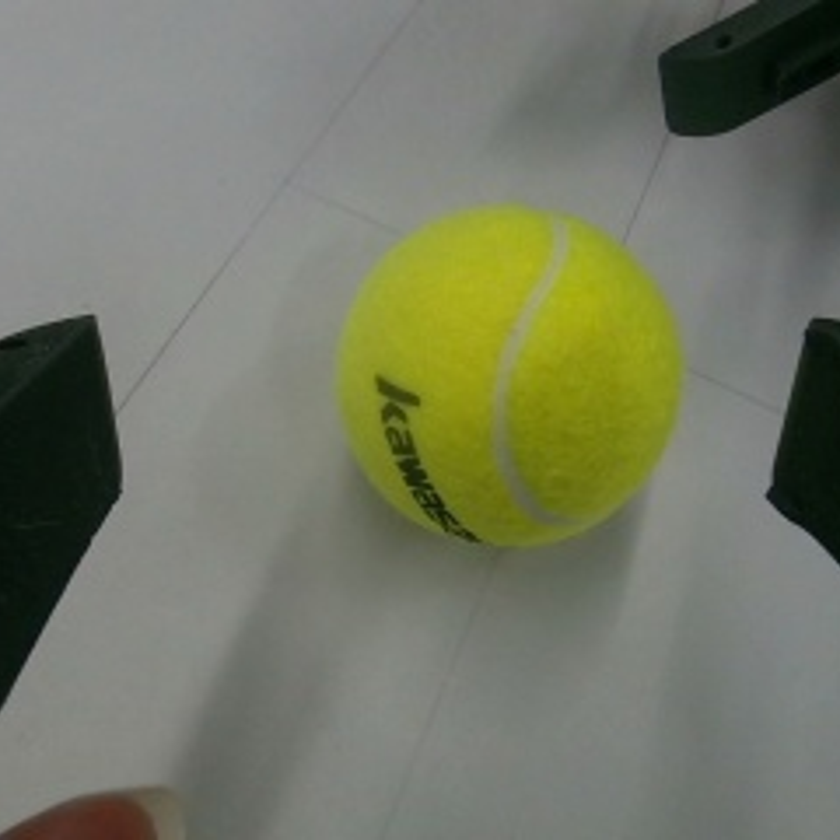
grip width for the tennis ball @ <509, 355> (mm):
63
